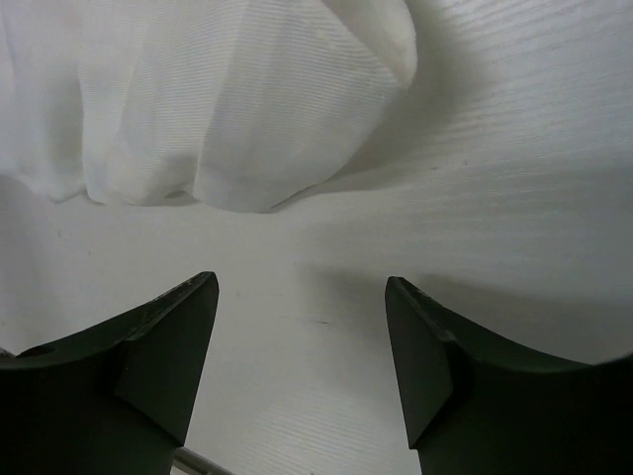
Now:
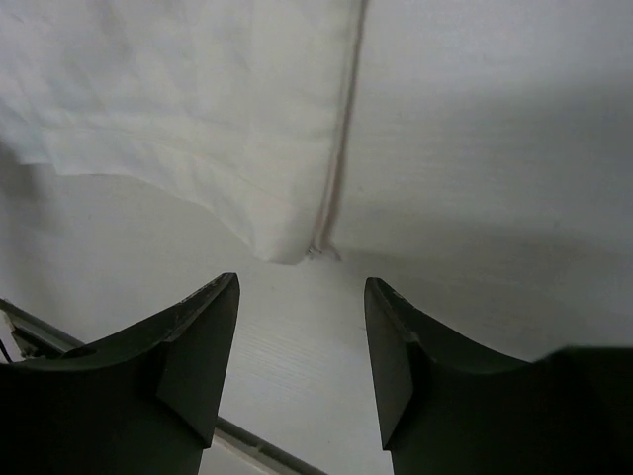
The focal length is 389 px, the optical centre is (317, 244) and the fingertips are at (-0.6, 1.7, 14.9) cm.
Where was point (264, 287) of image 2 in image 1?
[230, 294]
